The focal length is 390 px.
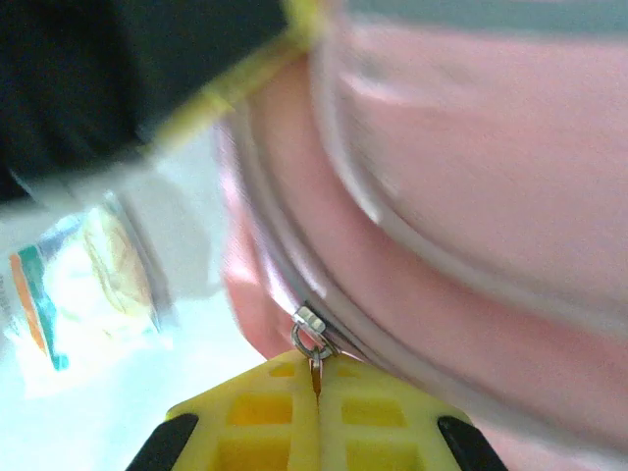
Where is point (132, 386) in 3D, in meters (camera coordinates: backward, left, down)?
(-0.235, 0.110, 0.093)

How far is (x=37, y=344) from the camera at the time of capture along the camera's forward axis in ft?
0.809

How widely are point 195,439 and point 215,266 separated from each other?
16.4 centimetres

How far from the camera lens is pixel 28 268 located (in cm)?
24.3

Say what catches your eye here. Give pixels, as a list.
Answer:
- metal slider [311,321]

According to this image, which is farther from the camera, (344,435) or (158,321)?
(158,321)

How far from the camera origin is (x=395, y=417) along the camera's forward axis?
0.228 feet

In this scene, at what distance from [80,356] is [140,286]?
0.064 m

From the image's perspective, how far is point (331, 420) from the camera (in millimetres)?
64

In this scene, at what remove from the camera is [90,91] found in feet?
0.204

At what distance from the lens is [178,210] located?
0.716ft

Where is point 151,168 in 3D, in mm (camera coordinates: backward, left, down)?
(-219, 92, -38)

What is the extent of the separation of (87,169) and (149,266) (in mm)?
176

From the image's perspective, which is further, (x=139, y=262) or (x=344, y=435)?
(x=139, y=262)

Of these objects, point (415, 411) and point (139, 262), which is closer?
point (415, 411)

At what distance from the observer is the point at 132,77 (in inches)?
2.44

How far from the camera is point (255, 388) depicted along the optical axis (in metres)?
0.073
